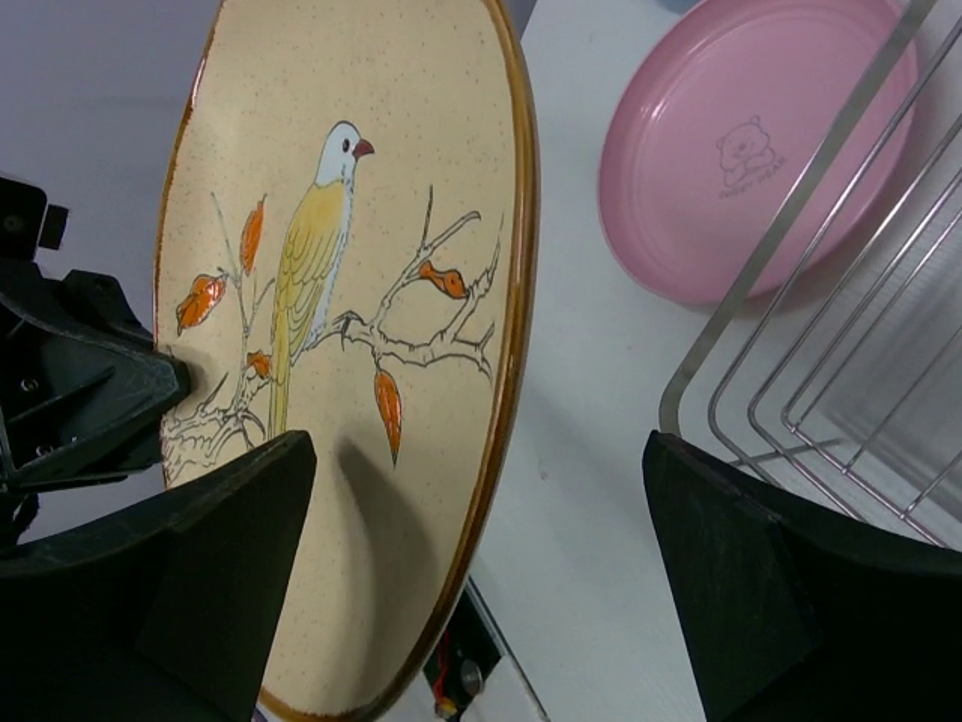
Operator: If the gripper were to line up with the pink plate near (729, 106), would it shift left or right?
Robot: Hmm, right.
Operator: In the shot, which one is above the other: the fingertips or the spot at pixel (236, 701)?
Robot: In the shot, the fingertips are above the spot at pixel (236, 701).
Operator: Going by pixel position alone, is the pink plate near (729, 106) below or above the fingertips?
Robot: The pink plate near (729, 106) appears above the fingertips in the photo.
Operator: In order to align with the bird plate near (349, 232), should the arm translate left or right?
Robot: My answer: left.
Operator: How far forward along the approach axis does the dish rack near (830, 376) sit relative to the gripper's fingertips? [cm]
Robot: About 12 centimeters along the axis.
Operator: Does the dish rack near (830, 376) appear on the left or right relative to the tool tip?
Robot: It's right for the dish rack near (830, 376).
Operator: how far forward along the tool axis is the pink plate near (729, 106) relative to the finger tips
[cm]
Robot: 29 centimeters along the approach axis.
